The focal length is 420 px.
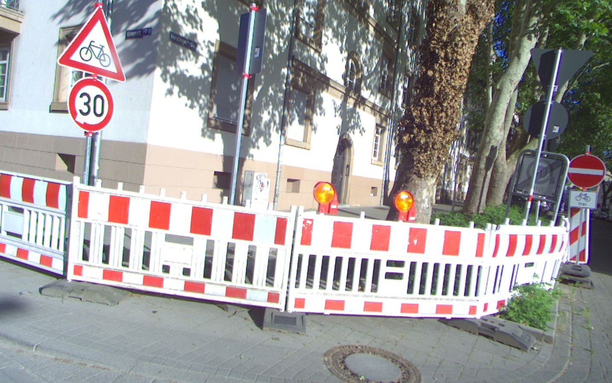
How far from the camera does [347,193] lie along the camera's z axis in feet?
57.5

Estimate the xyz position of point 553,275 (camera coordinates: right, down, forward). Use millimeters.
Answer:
(3347, 1093, 5801)

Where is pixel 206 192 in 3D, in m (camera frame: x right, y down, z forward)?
(-2.43, 0.01, 10.20)

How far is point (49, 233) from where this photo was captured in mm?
6507

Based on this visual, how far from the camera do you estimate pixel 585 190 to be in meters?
8.05

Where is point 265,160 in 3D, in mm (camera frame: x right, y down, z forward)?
(-1196, -877, 12147)

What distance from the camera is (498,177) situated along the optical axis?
1699 cm

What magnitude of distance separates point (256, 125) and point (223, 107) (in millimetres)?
1239

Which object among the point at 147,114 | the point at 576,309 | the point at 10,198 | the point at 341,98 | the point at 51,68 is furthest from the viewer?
the point at 341,98

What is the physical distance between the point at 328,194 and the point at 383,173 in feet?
18.9

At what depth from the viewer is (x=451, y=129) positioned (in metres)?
6.31

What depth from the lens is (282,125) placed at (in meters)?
12.7

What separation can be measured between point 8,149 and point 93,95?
29.3 feet

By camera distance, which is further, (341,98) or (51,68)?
(341,98)

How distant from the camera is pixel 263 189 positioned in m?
11.6

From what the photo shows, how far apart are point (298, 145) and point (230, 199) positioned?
3481 mm

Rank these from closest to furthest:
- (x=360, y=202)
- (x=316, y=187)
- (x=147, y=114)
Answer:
(x=147, y=114) < (x=316, y=187) < (x=360, y=202)

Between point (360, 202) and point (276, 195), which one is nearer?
point (276, 195)

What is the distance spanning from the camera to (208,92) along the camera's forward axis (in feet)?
32.5

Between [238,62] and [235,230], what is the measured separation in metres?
1.71

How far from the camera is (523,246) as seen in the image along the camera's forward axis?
16.9 feet

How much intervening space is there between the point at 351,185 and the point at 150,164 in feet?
33.8
